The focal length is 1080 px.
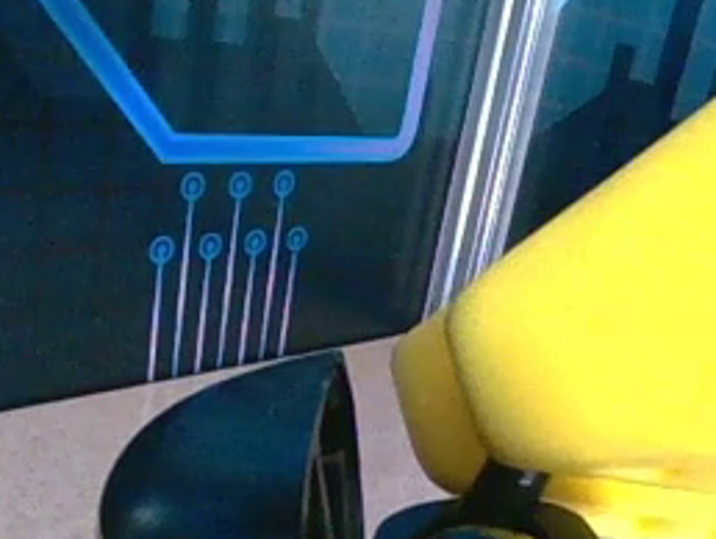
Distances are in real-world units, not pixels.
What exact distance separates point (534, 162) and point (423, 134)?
0.092 meters

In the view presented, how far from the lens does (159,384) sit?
27.72 inches

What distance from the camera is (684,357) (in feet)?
0.251

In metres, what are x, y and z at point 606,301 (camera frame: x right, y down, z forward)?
(0.018, 0.002, 0.079)

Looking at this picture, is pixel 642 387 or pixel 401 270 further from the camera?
pixel 401 270

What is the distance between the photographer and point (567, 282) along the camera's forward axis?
0.080 m

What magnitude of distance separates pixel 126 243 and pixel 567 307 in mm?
603

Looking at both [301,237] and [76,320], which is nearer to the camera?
[76,320]

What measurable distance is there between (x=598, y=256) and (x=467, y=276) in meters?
0.794

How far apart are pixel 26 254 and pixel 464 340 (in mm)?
567

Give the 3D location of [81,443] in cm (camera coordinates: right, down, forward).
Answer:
(-15.0, 9.7, 61.0)

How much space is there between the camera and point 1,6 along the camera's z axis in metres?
0.573

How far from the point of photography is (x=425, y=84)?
2.650 feet

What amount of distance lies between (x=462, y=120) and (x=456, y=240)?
0.299 ft

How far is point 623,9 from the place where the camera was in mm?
783

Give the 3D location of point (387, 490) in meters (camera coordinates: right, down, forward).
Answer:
(0.017, 0.127, 0.616)

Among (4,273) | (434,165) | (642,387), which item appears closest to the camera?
(642,387)

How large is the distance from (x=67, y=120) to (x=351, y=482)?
550 millimetres

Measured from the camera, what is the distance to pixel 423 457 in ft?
0.338

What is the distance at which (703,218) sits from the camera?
77 millimetres

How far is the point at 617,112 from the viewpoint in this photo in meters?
0.792

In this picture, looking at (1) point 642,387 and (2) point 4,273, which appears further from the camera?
(2) point 4,273

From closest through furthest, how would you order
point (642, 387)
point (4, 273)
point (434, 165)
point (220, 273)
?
point (642, 387) < point (4, 273) < point (220, 273) < point (434, 165)
